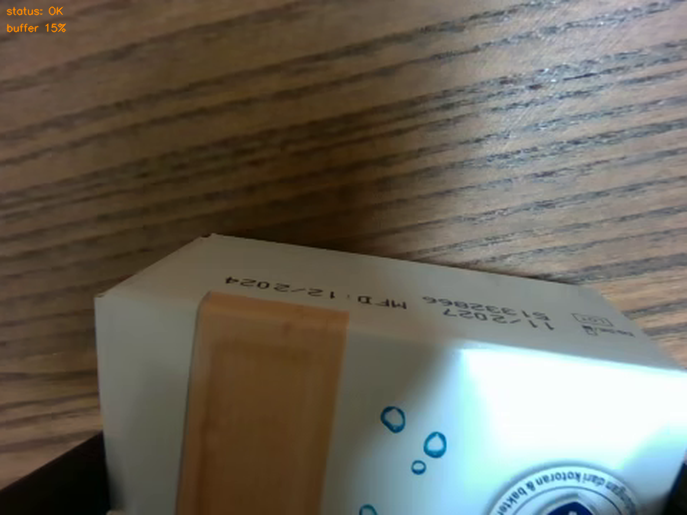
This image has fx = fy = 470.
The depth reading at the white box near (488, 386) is 5.8 cm.
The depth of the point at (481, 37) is 7.9 cm.
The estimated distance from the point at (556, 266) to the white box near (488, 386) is 4.0 cm.
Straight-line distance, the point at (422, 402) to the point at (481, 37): 6.1 cm.
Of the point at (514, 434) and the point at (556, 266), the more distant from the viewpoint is the point at (556, 266).
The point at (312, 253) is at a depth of 8.8 cm.
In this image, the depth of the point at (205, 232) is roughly 9.5 cm.
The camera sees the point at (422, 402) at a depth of 5.9 cm.
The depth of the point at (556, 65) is 7.8 cm.
